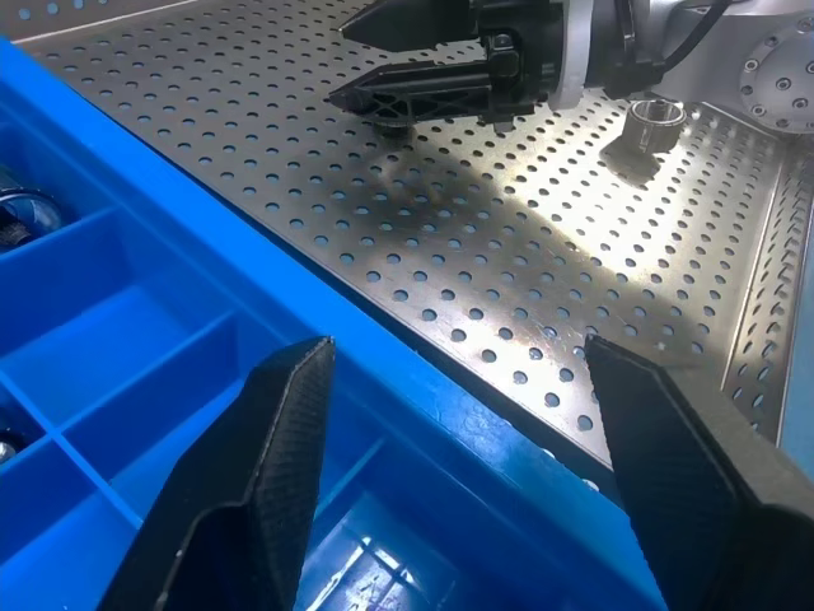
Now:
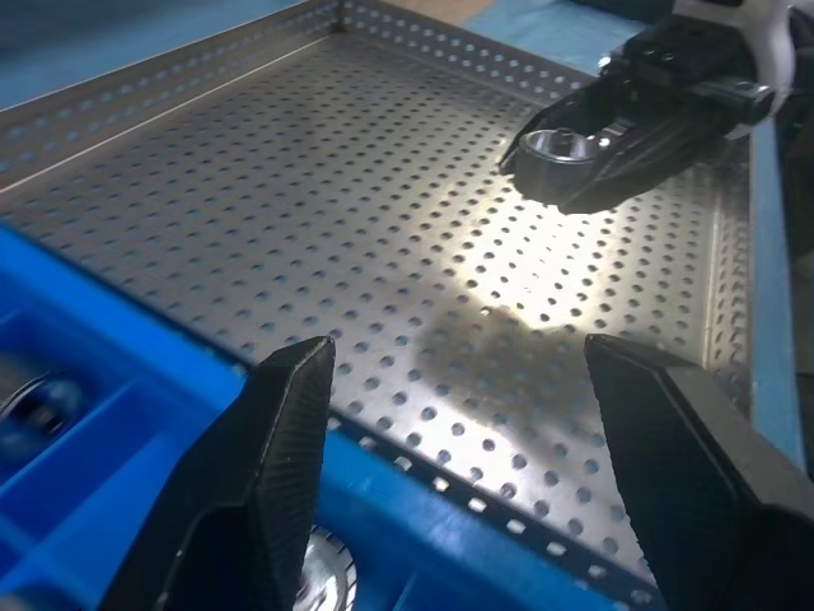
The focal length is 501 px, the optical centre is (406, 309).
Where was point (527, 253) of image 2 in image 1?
[562, 185]
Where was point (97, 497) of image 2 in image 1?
[62, 327]
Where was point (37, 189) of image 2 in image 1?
[59, 45]
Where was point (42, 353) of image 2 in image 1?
[28, 177]
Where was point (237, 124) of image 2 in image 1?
[276, 18]
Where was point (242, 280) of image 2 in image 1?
[255, 160]
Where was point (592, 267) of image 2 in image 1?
[630, 210]
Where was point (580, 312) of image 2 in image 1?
[611, 249]
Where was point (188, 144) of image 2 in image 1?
[223, 29]
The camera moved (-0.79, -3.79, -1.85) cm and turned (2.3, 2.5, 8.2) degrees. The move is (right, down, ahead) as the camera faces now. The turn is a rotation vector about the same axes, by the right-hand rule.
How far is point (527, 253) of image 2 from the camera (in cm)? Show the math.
In image 1: (562, 185)
Lens distortion: small
Without the rotation = (562, 185) rotated by (-2.3, -2.5, -8.2) degrees = (520, 188)
Parallax in y = 188 - 253 = -65 px
Pixels from centre = 188 - 309 = -121 px
Depth = (focal length * move down - pixels from centre * move ahead) / parallax = (501 * (-3.79) - (-121) * (-1.85)) / (-65) = (-1898.79 - 223.85) / (-65) = -2122.64 / (-65) = 32.7 cm
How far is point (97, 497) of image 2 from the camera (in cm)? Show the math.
In image 1: (62, 327)
Lens distortion: small
Without the rotation = (62, 327) rotated by (-2.3, -2.5, -8.2) degrees = (35, 400)
Parallax in y = 400 - 497 = -97 px
Pixels from centre = 400 - 309 = 91 px
Depth = (focal length * move down - pixels from centre * move ahead) / parallax = (501 * (-3.79) - 91 * (-1.85)) / (-97) = (-1898.79 - (-168.35)) / (-97) = -1730.44 / (-97) = 17.8 cm
